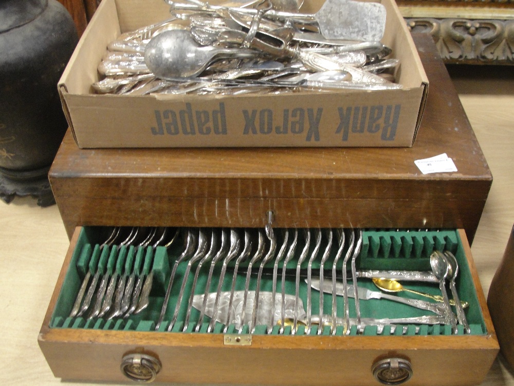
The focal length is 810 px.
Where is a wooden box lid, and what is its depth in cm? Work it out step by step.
Position in the image: (287, 179)
Endpoints: (55, 197), (487, 167)
Span in pixels = √((487 - 55)² + (197 - 167)²) = 433 px
Actual span ≈ 45.2 cm
Depth = focal length × actual span / span in pixels = 810 × 45.2 / 433 = 84.6 cm
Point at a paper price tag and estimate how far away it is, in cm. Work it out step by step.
Position in the image: (436, 164)
Endpoints: (416, 165), (454, 164)
Span in pixels = √((454 - 416)² + (165 - 164)²) = 38 px
Actual span ≈ 4.0 cm
Depth = focal length × actual span / span in pixels = 810 × 4.0 / 38 = 85.3 cm
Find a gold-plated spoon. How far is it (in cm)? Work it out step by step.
Position in the image: (400, 287)
Endpoints: (372, 279), (468, 305)
Span in pixels = √((468 - 372)² + (305 - 279)²) = 99 px
Actual span ≈ 10.8 cm
Depth = focal length × actual span / span in pixels = 810 × 10.8 / 99 = 88.4 cm
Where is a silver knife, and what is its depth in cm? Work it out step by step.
Position in the image: (376, 296)
Endpoints: (310, 282), (444, 310)
Span in pixels = √((444 - 310)² + (310 - 282)²) = 137 px
Actual span ≈ 14.7 cm
Depth = focal length × actual span / span in pixels = 810 × 14.7 / 137 = 86.9 cm
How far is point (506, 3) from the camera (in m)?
1.142
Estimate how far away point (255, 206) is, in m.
0.857
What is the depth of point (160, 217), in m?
0.868
